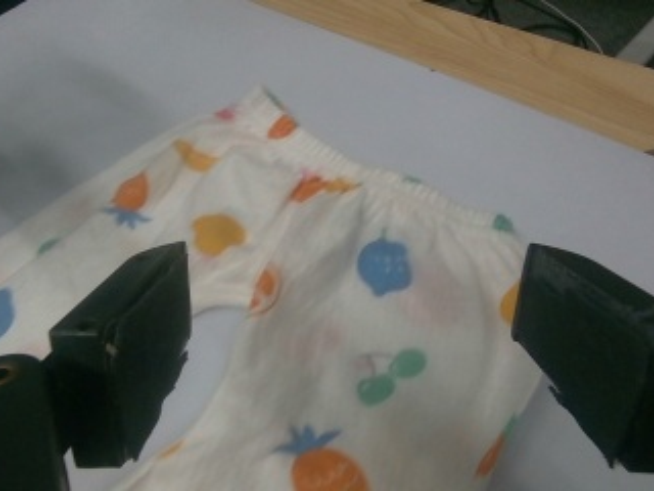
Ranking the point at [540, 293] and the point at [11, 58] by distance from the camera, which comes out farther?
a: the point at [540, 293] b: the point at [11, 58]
b: the point at [11, 58]
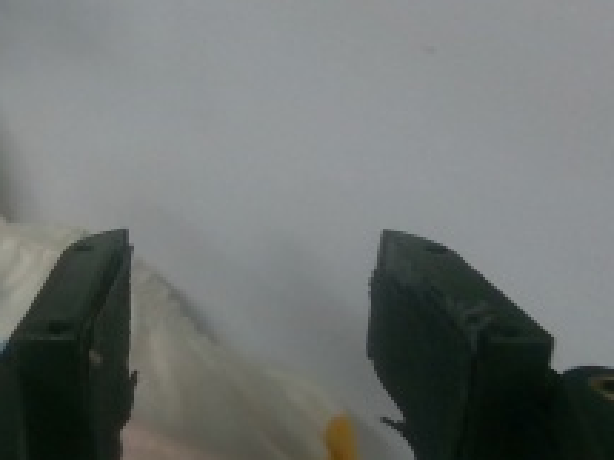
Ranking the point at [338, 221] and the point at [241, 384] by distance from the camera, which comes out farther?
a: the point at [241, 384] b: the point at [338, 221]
b: the point at [338, 221]
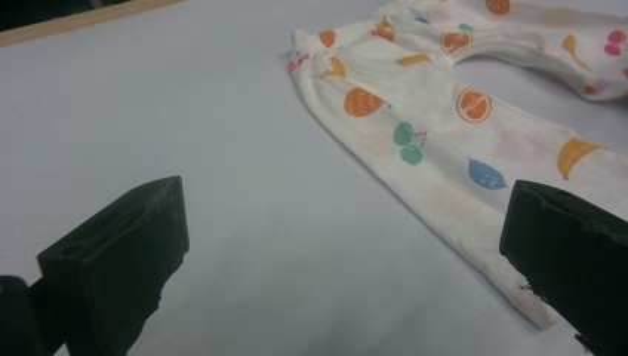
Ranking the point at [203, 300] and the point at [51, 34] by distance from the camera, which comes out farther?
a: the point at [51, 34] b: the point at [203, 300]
a: the point at [51, 34]
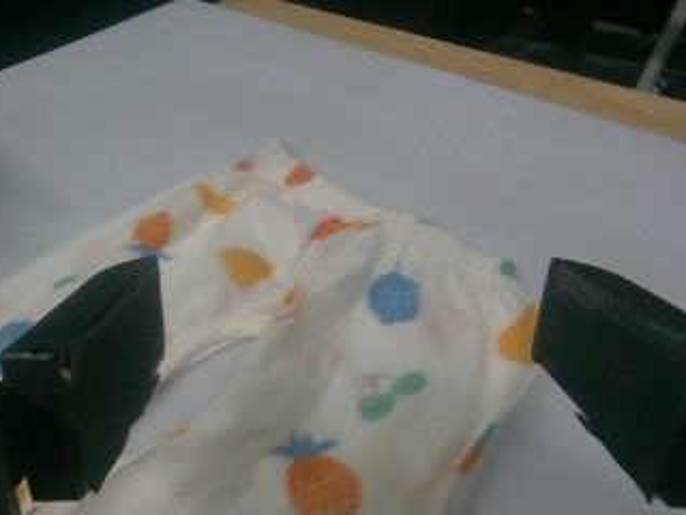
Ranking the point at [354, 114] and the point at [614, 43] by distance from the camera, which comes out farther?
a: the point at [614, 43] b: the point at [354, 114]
a: the point at [614, 43]
